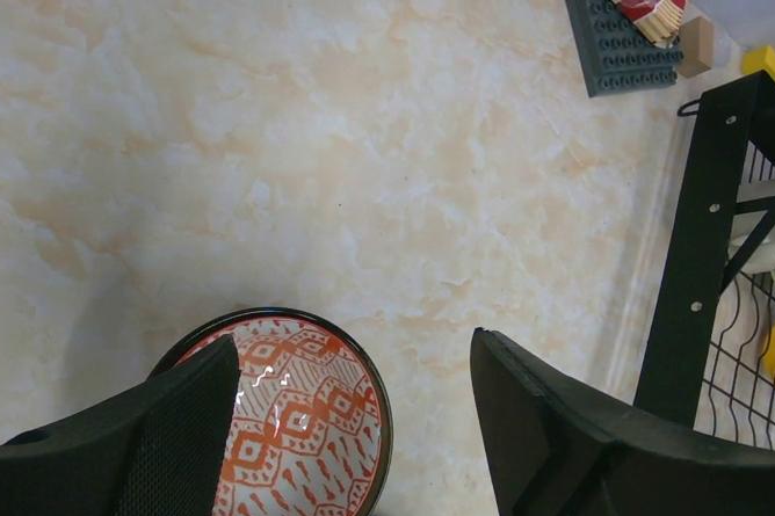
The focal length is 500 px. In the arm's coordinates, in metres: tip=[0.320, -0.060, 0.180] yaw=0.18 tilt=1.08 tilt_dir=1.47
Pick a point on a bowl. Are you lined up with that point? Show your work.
Bowl: at (306, 457)
Where the gripper would land, going straight down: (258, 345)
Error right in the picture ~ 0.039 m
Error up in the picture ~ -0.062 m
Picture right, in the arm's axes = (cos(yaw), sin(yaw)) = (cos(0.18), sin(0.18)) = (0.984, 0.179)
Picture up, in the arm's axes = (-sin(yaw), cos(yaw)) = (-0.179, 0.984)
Move = error right * picture right + error up * picture up = 0.039 * (0.984, 0.179) + (-0.062) * (-0.179, 0.984) = (0.049, -0.054) m
New position = tip + move = (0.320, -0.060) + (0.049, -0.054) = (0.369, -0.114) m
Length of the move = sqrt(0.049**2 + (-0.054)**2) = 0.073 m
Lined up (within 0.02 m)? 0.073 >= 0.02, so no
